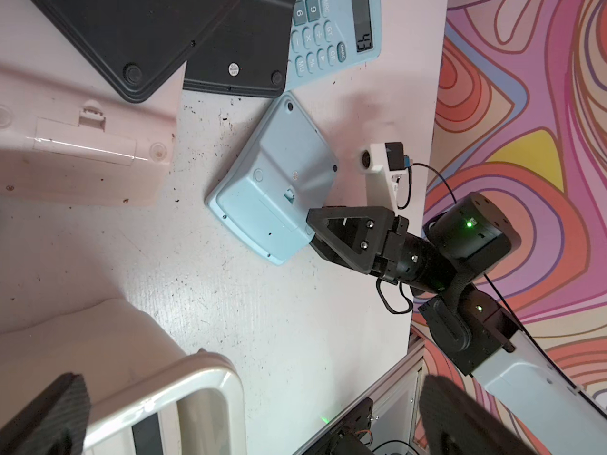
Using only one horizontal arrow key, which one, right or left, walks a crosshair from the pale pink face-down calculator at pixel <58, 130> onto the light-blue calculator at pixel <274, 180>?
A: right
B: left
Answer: A
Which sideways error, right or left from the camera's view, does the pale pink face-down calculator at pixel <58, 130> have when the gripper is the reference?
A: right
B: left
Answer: B
